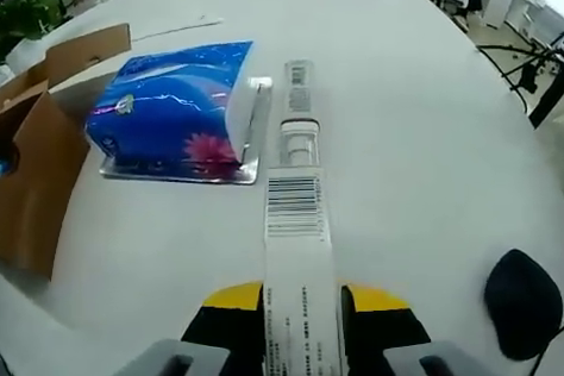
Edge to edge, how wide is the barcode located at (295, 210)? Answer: 2.2cm
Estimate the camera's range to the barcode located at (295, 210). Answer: 9.8cm
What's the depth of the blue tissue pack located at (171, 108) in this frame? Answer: 14.8cm
